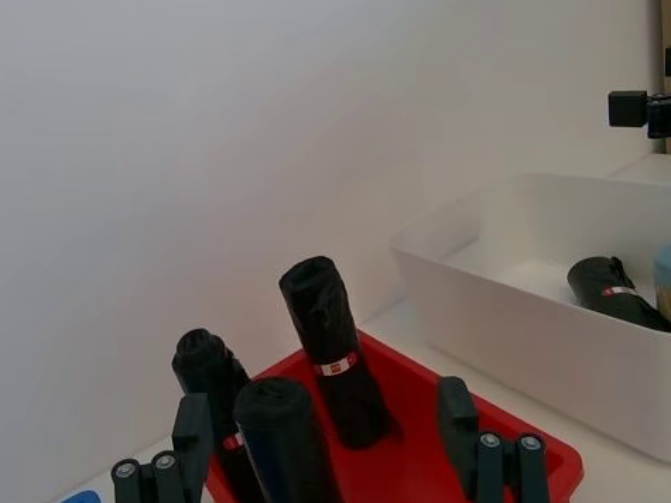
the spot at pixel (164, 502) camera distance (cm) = 15.0
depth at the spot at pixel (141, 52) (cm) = 45.0
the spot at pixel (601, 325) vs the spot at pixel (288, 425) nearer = spot at pixel (288, 425)
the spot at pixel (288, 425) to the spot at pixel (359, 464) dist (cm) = 19.9
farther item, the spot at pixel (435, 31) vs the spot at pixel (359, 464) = spot at pixel (435, 31)
